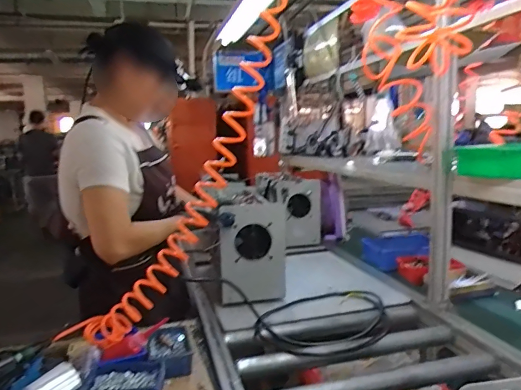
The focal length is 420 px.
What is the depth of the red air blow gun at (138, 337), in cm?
87.1
